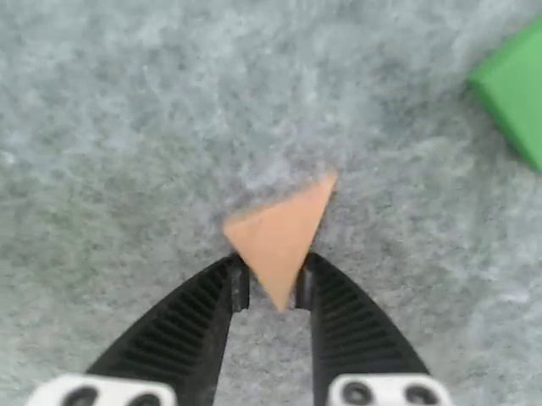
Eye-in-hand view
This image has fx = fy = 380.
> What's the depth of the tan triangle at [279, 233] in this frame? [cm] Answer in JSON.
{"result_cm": 11.0}
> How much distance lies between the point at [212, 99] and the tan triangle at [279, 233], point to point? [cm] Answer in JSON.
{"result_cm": 4.1}
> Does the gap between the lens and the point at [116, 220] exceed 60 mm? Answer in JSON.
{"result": true}
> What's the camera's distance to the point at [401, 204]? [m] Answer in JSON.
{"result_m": 0.115}
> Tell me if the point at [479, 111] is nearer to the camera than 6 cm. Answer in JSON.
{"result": false}
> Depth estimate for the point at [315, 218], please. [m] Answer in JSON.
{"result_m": 0.112}
